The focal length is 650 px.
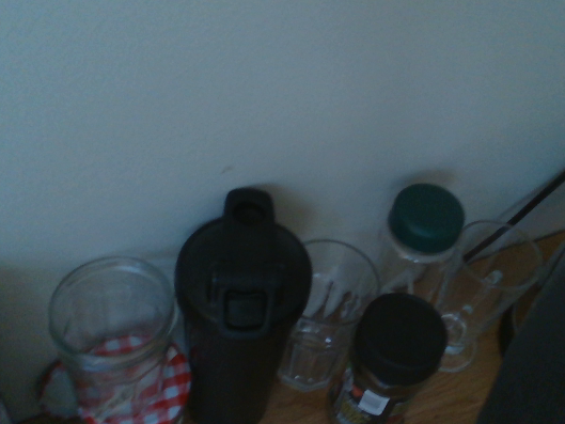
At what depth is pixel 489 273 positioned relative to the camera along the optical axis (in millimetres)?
603

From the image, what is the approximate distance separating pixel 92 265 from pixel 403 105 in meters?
0.243

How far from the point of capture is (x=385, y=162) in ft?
1.651

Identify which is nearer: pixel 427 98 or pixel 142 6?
pixel 142 6

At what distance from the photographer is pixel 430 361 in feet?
1.469

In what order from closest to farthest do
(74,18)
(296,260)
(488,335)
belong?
(74,18) → (296,260) → (488,335)

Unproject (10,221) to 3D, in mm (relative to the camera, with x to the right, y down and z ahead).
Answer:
(-164, 6, 397)

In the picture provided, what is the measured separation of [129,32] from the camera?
1.093 feet

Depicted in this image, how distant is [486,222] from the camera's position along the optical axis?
570mm

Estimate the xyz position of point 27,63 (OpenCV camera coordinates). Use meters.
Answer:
(-0.125, -0.073, 0.324)

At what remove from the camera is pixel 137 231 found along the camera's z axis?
448 millimetres

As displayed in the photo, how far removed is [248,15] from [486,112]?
0.782 feet

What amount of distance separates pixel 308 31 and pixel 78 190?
168 millimetres

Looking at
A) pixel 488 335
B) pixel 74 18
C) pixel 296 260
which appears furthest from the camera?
pixel 488 335

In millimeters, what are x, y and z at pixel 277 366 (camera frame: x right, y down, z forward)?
(-4, 118, 491)

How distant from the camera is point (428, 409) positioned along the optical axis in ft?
2.002

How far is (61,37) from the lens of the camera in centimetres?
32.1

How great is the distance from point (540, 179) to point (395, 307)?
25.0 centimetres

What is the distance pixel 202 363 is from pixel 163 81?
206 mm

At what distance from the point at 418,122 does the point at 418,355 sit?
17.0 centimetres

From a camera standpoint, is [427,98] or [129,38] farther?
[427,98]

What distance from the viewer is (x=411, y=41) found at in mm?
415

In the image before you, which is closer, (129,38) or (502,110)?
(129,38)
